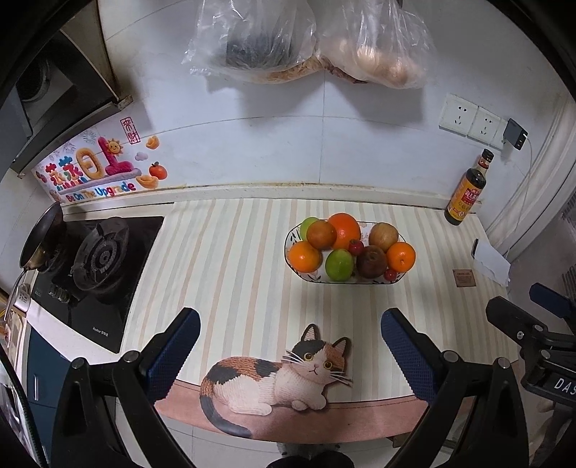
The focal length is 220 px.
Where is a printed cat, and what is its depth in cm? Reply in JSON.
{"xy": [276, 381], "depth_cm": 34.0}
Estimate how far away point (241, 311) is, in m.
0.418
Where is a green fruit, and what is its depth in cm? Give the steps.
Position in the image: (339, 264)
Opposite edges: (339, 248), (339, 282)
Span in the image = 282 − 248 = 34 px
Physical span ≈ 6.4 cm
Depth = focal length × physical span / span in the image = 220 × 6.4 / 34 = 41.4 cm
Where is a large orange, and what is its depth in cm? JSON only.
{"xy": [344, 225], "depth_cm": 43.2}
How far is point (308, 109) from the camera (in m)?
0.384
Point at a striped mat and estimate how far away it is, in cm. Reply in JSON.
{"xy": [230, 259], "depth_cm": 48.6}
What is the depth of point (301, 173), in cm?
52.9
